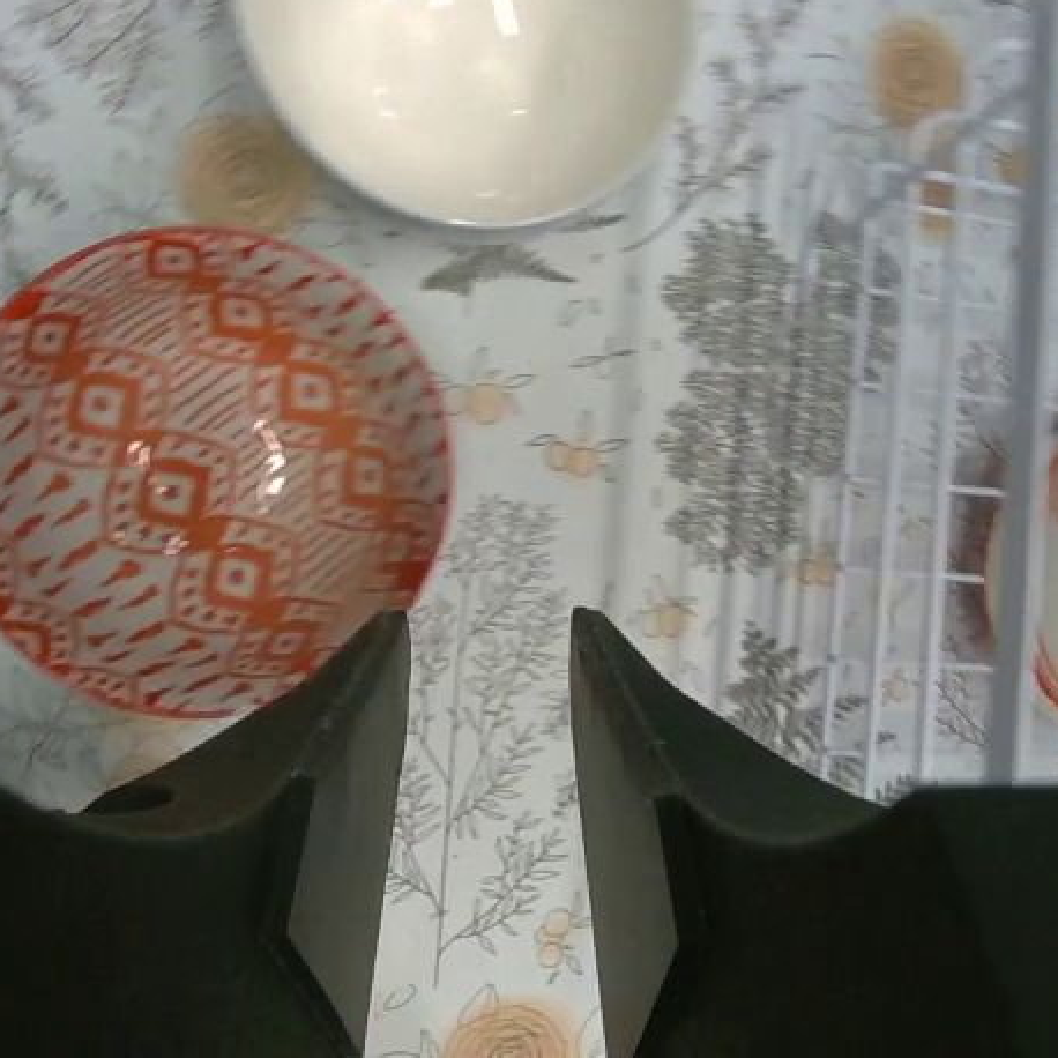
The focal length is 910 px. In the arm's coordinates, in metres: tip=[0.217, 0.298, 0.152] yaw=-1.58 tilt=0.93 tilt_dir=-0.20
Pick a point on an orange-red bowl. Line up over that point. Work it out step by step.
Orange-red bowl: at (195, 470)
Going straight down, the gripper lands at: (415, 601)
Offset right in the picture ~ -0.057 m
Offset up in the picture ~ 0.035 m
Picture right, in the arm's axes = (cos(yaw), sin(yaw)) = (cos(-1.58), sin(-1.58)) = (-0.009, -1.000)
Picture up, in the arm's axes = (-sin(yaw), cos(yaw)) = (1.000, -0.009)
Move = offset right * picture right + offset up * picture up = -0.057 * (-0.009, -1.000) + 0.035 * (1.000, -0.009) = (0.036, 0.057) m
New position = tip + move = (0.217, 0.298) + (0.036, 0.057) = (0.253, 0.355) m
Distance to move = sqrt(0.036**2 + 0.057**2) = 0.067 m
Lined up before moving (within 0.02 m)? 0.067 >= 0.02, so no
